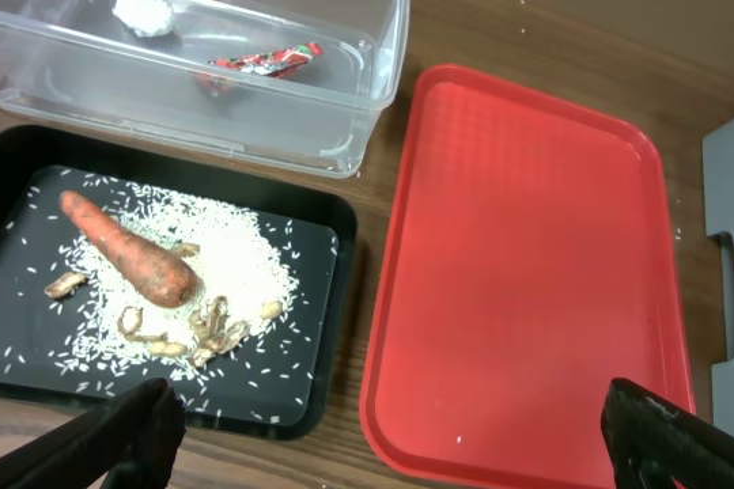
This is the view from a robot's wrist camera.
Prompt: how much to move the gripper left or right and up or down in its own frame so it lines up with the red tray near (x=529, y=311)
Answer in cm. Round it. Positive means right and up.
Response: +13, -16

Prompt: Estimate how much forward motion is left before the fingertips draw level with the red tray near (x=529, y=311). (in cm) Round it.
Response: 26

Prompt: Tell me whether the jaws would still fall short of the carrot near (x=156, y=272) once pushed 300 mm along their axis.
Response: no

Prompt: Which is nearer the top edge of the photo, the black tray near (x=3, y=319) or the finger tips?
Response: the black tray near (x=3, y=319)

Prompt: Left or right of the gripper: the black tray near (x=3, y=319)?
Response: left

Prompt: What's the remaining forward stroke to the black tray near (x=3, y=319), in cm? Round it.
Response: 18

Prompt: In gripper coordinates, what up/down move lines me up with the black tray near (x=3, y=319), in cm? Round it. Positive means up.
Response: -11

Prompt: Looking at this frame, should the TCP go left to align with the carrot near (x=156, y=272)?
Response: yes

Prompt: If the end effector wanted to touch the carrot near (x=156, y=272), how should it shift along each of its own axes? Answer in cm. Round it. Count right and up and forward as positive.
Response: -16, -8, +19

